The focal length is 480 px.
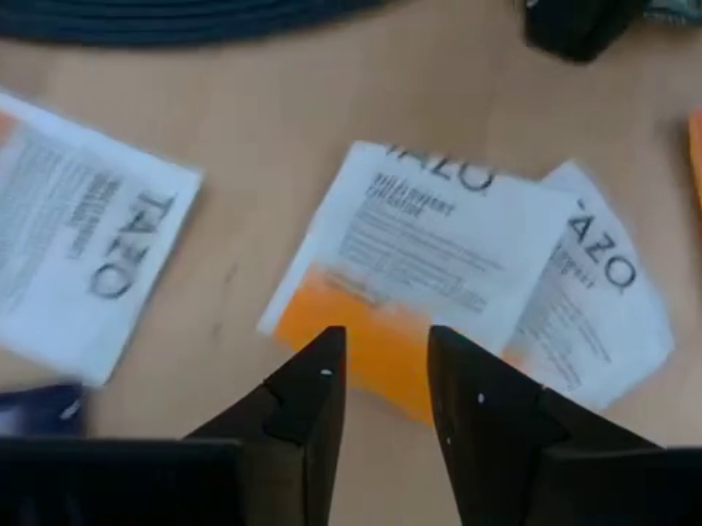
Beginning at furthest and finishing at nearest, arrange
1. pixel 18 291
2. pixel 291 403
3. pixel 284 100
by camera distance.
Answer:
pixel 284 100 → pixel 18 291 → pixel 291 403

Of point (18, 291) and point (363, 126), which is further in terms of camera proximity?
point (363, 126)

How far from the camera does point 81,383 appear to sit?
0.13 metres

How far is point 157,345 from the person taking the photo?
135 millimetres

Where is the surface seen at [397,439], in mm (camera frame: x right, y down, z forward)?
(13, 51, 137)

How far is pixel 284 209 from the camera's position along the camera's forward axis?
14.7 centimetres

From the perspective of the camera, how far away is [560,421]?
0.208 ft

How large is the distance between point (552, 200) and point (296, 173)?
0.258ft

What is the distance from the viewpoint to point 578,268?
0.15 metres

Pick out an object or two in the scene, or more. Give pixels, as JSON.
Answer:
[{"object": "orange band", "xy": [361, 335]}]

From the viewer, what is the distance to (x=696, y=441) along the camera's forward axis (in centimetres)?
14.8

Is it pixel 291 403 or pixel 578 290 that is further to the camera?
pixel 578 290

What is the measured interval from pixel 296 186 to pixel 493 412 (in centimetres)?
9.8

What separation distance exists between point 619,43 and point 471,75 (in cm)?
6.0

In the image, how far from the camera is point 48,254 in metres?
0.13

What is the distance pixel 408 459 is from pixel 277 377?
75mm

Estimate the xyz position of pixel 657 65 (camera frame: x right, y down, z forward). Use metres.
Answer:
(0.112, -0.073, 0.174)

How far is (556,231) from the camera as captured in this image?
14.2cm
